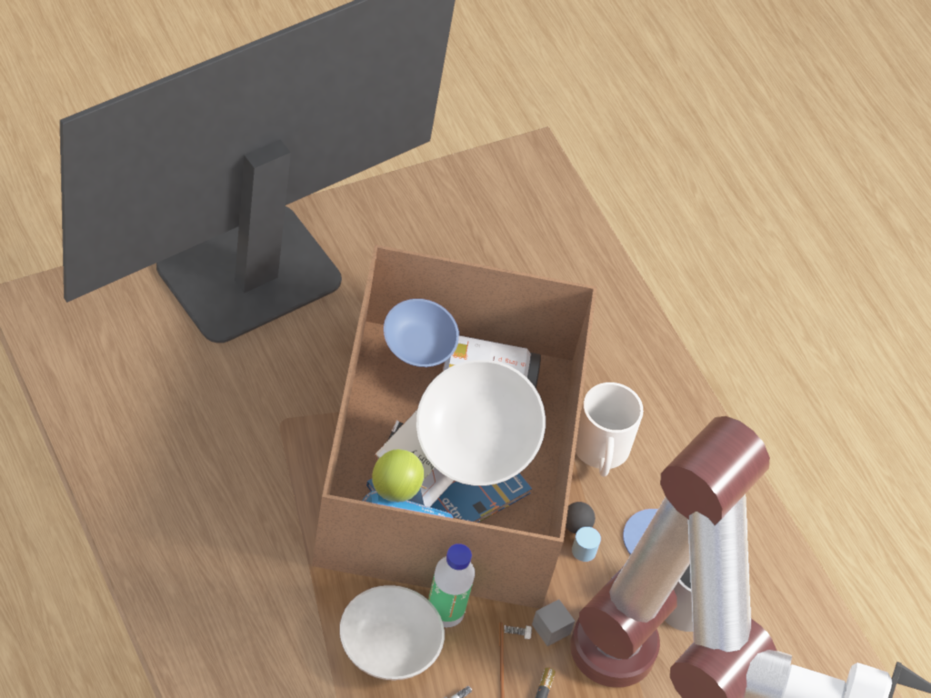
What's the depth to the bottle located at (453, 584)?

2.81m from the camera.

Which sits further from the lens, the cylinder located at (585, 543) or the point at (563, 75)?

The point at (563, 75), I'd say.

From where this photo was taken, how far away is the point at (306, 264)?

Around 3.19m.

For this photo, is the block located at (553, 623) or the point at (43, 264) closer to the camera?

the block located at (553, 623)

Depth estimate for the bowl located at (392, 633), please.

It's about 2.88m away.

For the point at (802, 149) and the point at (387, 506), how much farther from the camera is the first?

By about 1.88m.

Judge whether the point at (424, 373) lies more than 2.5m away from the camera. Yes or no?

Yes.

